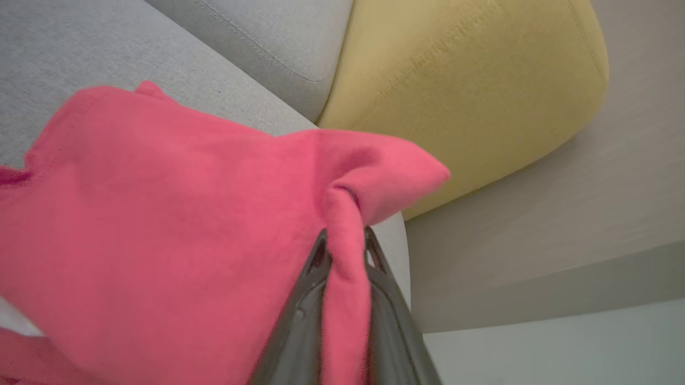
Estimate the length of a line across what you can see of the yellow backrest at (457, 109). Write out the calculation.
Real size ≈ 42.8 cm
Edge pixels: (324, 109), (598, 109)
Size in pixels = 598 − 324 = 274 px
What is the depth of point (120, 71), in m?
0.198
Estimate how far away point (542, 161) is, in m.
0.452
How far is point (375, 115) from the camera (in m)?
0.416
